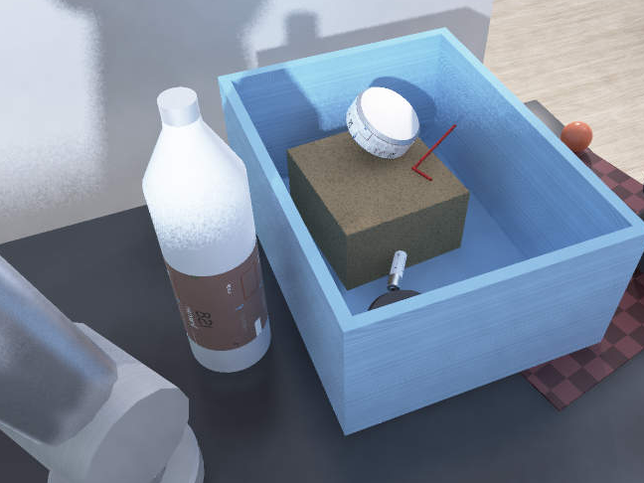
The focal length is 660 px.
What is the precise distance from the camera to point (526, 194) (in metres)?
0.752

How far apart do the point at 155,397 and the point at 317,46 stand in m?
0.689

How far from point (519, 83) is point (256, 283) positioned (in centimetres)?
178.3

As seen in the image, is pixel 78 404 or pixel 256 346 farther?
pixel 256 346

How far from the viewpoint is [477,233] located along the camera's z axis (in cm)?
82.8

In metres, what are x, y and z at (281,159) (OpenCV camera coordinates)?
(-0.054, -0.109, 0.889)

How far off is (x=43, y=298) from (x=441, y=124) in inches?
24.86

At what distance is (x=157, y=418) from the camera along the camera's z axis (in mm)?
505

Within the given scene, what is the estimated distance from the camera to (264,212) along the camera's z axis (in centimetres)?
73.2

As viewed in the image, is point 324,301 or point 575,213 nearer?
point 324,301

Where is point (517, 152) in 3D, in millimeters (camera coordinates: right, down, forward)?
(221, -101, 747)

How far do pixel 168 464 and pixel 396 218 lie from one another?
33.9 cm

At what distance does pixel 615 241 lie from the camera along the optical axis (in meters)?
0.582

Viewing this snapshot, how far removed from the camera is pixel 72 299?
781mm

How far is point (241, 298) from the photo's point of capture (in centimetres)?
63.0

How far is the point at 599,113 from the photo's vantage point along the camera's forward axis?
6.730 feet

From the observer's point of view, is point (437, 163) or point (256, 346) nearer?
point (256, 346)
